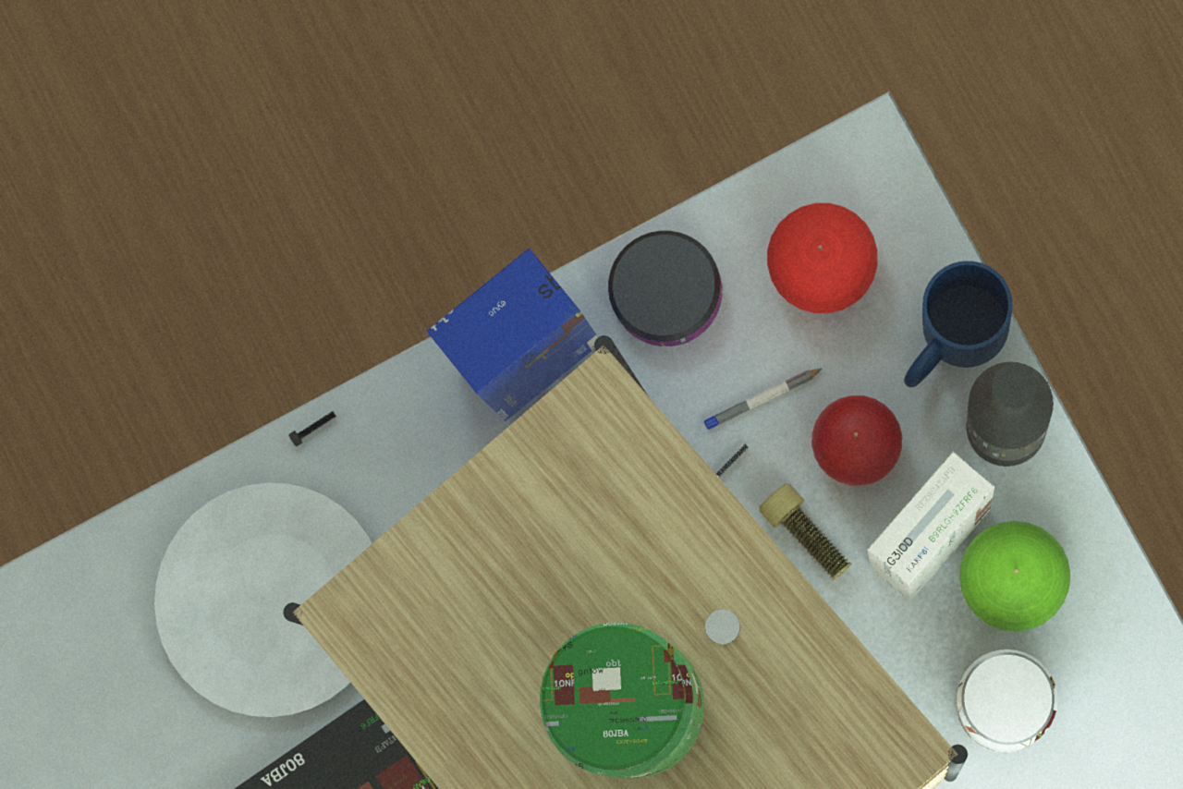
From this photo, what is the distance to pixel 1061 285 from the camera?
130.34 inches

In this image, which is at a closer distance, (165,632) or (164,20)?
(165,632)

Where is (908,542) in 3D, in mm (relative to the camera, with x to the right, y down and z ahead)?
(221, 103, 2295)

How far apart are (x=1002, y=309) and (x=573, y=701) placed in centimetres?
88.8

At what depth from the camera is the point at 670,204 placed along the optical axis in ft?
11.03

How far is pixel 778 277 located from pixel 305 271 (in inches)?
40.82

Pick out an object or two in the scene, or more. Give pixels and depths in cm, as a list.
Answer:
- jar [1006, 700]: 232.3 cm
- box [515, 335]: 235.7 cm

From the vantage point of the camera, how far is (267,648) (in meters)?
2.51

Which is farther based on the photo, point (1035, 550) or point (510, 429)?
point (1035, 550)

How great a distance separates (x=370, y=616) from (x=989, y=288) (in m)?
0.80

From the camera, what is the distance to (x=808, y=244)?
243.3 centimetres

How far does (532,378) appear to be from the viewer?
2.45m

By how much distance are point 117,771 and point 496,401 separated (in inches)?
16.29

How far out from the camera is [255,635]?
8.232 ft

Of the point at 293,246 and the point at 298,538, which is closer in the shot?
the point at 298,538

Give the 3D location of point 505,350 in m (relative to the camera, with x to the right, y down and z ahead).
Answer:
(-0.062, -0.031, 2.356)

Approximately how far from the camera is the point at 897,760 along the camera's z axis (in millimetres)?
1779

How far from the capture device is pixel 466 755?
5.914ft
